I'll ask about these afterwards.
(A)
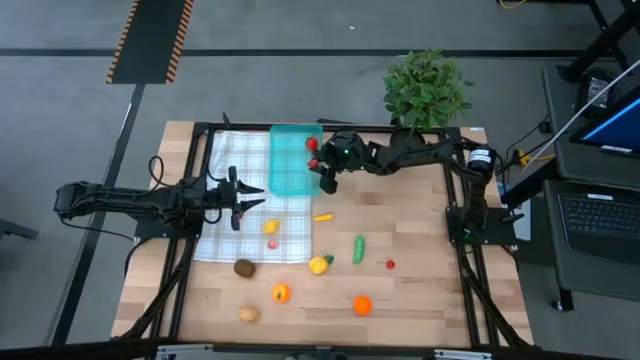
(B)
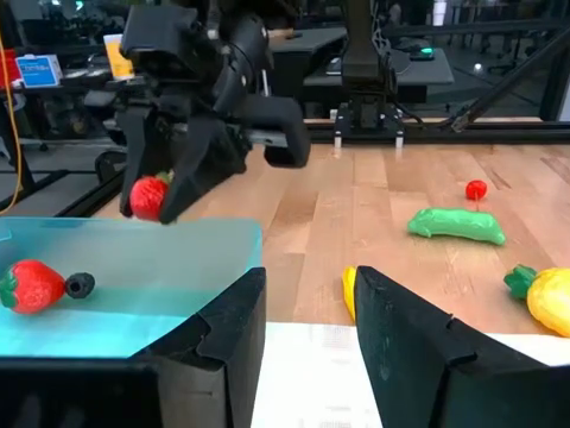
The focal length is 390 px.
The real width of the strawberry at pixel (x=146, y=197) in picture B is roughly 2.4 centimeters.
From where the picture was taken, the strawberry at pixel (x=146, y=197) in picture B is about 26.4 centimeters away.
